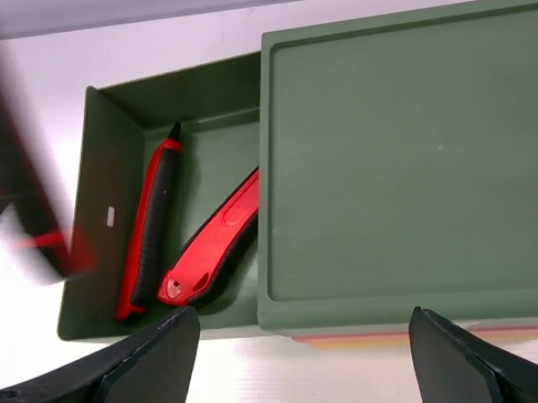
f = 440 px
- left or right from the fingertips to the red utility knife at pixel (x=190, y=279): Left.
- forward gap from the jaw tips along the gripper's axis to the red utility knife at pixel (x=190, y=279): 100 mm.
